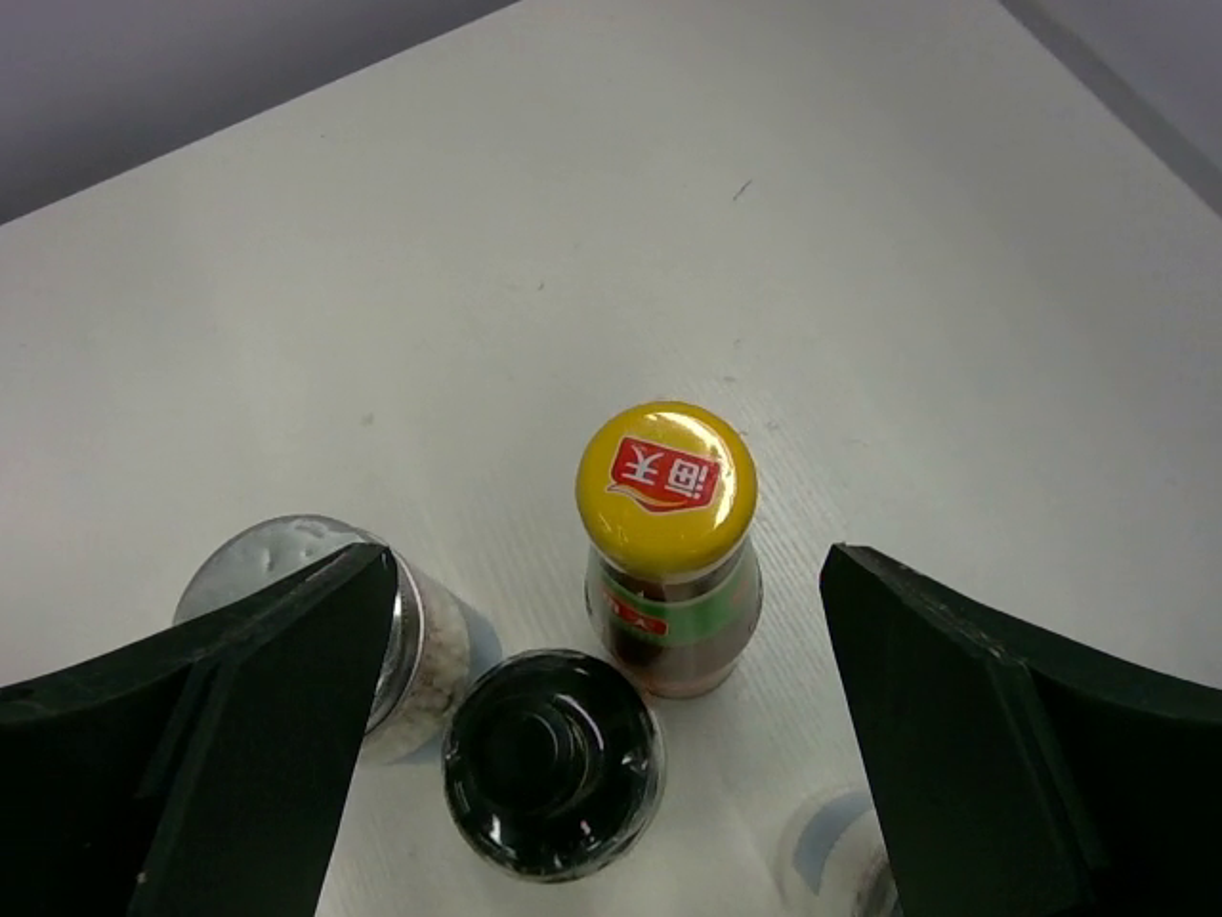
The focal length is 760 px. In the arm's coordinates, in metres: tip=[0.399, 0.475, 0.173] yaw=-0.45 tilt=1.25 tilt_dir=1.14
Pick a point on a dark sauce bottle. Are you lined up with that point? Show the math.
Dark sauce bottle: at (554, 740)
Where the gripper would land if lowered vertically: (604, 560)
Offset right in the picture ~ -0.013 m
Offset up in the picture ~ -0.032 m
Picture right, in the arm's axes = (cos(yaw), sin(yaw)) = (cos(-0.45), sin(-0.45)) = (0.900, -0.435)
Picture up, in the arm's axes = (-sin(yaw), cos(yaw)) = (0.435, 0.900)
Move = offset right * picture right + offset up * picture up = -0.013 * (0.900, -0.435) + (-0.032) * (0.435, 0.900) = (-0.026, -0.023) m
Goal = tip + move = (0.399, 0.475) + (-0.026, -0.023) = (0.373, 0.452) m
Distance to move = sqrt((-0.026)**2 + (-0.023)**2) = 0.035 m
Lined up (within 0.02 m)? 0.035 >= 0.02, so no
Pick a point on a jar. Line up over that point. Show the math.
Jar: at (669, 469)
Where the gripper would land if lowered vertically: (604, 560)
Offset right in the picture ~ 0.013 m
Offset up in the picture ~ 0.012 m
Picture right, in the arm's axes = (cos(yaw), sin(yaw)) = (cos(-0.45), sin(-0.45)) = (0.900, -0.435)
Picture up, in the arm's axes = (-sin(yaw), cos(yaw)) = (0.435, 0.900)
Move = offset right * picture right + offset up * picture up = 0.013 * (0.900, -0.435) + 0.012 * (0.435, 0.900) = (0.017, 0.005) m
Goal = tip + move = (0.399, 0.475) + (0.017, 0.005) = (0.416, 0.480) m
Distance to move = sqrt(0.017**2 + 0.005**2) = 0.018 m
Lined up before moving (within 0.02 m)? 0.018 < 0.02, so yes
